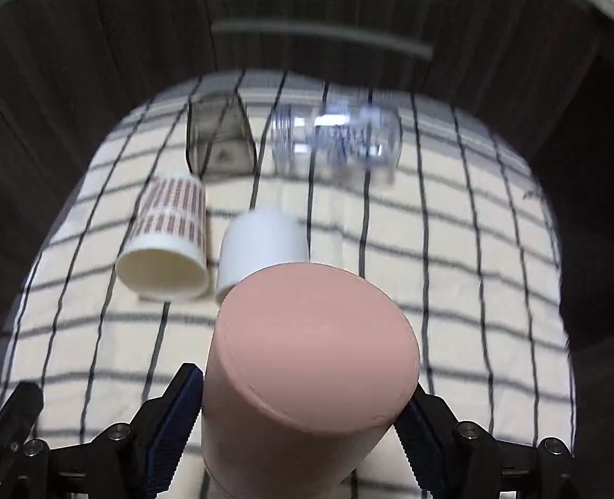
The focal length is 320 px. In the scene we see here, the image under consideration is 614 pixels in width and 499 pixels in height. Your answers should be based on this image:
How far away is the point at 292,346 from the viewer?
0.078 meters

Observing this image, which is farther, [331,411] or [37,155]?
[37,155]

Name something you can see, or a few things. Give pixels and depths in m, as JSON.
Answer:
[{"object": "checked cloth", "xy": [469, 249], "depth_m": 0.293}, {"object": "pink cup", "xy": [308, 384], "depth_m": 0.071}]

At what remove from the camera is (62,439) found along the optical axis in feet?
0.580

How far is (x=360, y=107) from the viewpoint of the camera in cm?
28.1

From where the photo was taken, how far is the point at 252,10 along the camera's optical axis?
662 millimetres

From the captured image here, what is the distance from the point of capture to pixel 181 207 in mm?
233

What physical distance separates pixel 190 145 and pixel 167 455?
0.885 ft

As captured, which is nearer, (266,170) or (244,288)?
(244,288)

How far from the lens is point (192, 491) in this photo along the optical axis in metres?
0.173

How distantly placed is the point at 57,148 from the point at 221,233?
83.0 cm

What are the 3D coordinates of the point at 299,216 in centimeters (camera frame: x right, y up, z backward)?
(-0.6, 3.1, -30.2)

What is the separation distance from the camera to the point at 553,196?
68.6 centimetres

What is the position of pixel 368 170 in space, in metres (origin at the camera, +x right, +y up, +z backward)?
(0.067, 0.086, -0.336)

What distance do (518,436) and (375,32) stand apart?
85.1 centimetres

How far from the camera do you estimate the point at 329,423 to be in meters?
0.065

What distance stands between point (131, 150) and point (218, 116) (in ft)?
0.448

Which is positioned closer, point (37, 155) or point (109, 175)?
point (109, 175)
